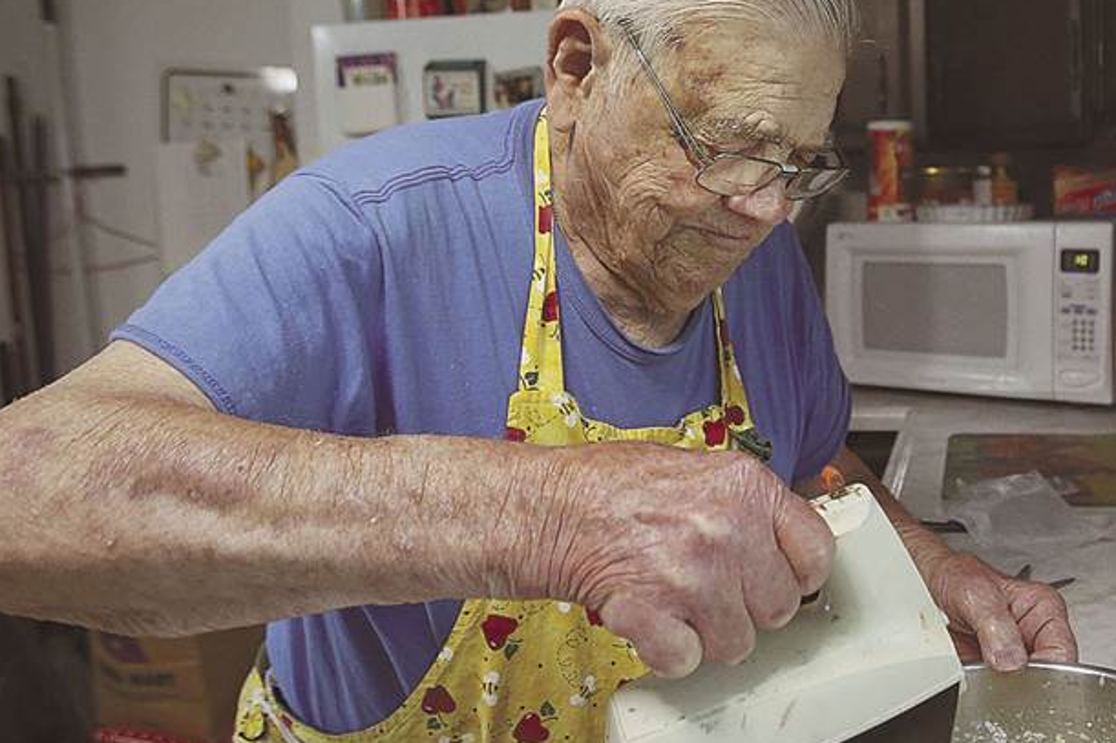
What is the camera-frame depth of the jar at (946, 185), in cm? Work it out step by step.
Edges: (918, 184), (972, 184)
Physical span across the line of sight ≈ 11.3 cm
Apparent span = 972 - 918 = 54 px
Focal length ≈ 1260 px
Distance from the camera = focal length * physical span / apparent span = 1260 * 11.3 / 54 = 263.7 cm
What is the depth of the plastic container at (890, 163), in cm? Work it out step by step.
Edges: (890, 119), (890, 219)
Physical span across the line of sight ≈ 20.2 cm
Apparent span = 219 - 119 = 100 px
Distance from the camera = focal length * physical span / apparent span = 1260 * 20.2 / 100 = 254.5 cm
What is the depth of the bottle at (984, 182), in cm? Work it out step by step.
Edges: (980, 165), (983, 205)
Physical span across the line of sight ≈ 7.8 cm
Apparent span = sqrt((983 - 980)^2 + (205 - 165)^2) = 40 px
Distance from the camera = focal length * physical span / apparent span = 1260 * 7.8 / 40 = 245.7 cm
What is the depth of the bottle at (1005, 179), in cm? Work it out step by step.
Edges: (1002, 152), (1005, 205)
Physical span across the line of sight ≈ 10.3 cm
Apparent span = sqrt((1005 - 1002)^2 + (205 - 152)^2) = 53 px
Distance from the camera = focal length * physical span / apparent span = 1260 * 10.3 / 53 = 244.9 cm
